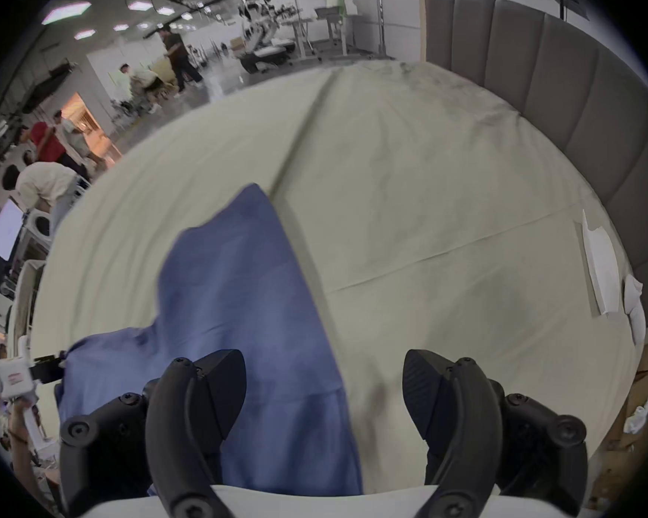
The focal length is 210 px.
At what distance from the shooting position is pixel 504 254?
6.54 inches

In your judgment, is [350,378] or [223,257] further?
[223,257]

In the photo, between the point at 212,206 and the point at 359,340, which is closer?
the point at 359,340

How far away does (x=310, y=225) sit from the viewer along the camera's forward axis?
211 mm

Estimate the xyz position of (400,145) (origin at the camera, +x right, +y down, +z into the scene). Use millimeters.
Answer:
(107, -159, 258)

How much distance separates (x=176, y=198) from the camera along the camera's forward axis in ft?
0.902

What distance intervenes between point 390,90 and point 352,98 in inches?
4.10

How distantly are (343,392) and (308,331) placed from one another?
54 millimetres

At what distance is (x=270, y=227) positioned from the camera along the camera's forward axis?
20.1 centimetres

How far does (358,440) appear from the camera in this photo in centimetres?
11.7

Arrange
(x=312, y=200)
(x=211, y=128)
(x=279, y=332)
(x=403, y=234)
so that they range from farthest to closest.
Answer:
(x=211, y=128) > (x=312, y=200) > (x=403, y=234) > (x=279, y=332)

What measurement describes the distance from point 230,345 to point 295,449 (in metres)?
0.101

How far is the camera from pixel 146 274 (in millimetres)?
213

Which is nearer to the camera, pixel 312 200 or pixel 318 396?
pixel 318 396

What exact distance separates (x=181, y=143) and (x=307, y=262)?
1.577 ft

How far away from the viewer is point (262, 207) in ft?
0.700

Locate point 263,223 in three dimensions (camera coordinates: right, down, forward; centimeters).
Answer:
(-6.0, -3.6, 20.4)

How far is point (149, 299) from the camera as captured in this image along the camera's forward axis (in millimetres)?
194

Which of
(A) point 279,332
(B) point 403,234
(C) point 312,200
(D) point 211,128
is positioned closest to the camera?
(A) point 279,332

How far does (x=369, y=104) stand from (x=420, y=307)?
38.1 cm

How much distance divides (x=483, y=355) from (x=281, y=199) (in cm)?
25.5

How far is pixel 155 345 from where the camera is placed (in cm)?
16.4

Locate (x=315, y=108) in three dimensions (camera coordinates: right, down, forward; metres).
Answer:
(-0.016, -0.292, 0.345)
